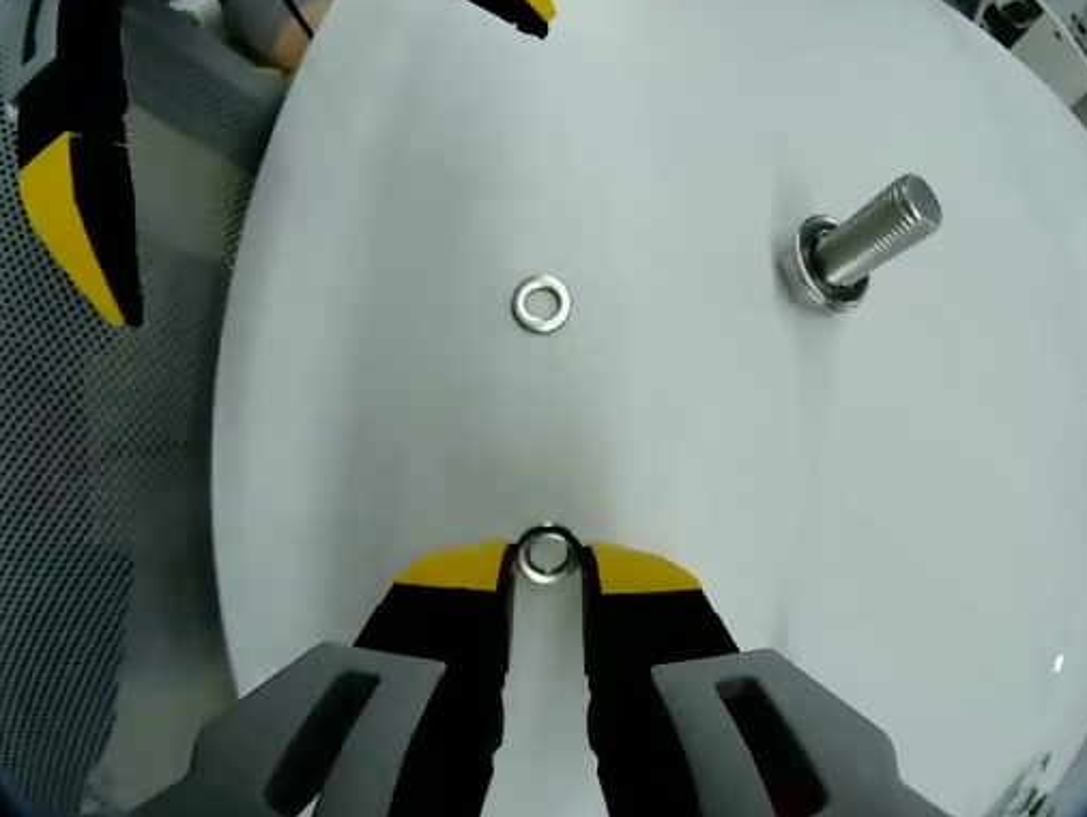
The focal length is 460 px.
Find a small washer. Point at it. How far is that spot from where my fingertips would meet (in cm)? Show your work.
Where the fingertips would meet: at (543, 556), depth ≈ 12.5 cm
Small washer: at (544, 325), depth ≈ 14.6 cm
Forward = object depth − fingertip depth = 14.6 − 12.5 = 2.1 cm
Right of the fingertips ≈ 0.1 cm
Down from the fingertips ≈ -6.9 cm
Distance = √(forward² + right² + down²) = √(2.1² + 0.1² + (-6.9)²) = 7.2 cm
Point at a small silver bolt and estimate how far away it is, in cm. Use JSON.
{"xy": [830, 261], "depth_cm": 12.8}
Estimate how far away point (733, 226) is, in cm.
15.5
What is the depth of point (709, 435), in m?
0.140
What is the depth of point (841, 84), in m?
0.176
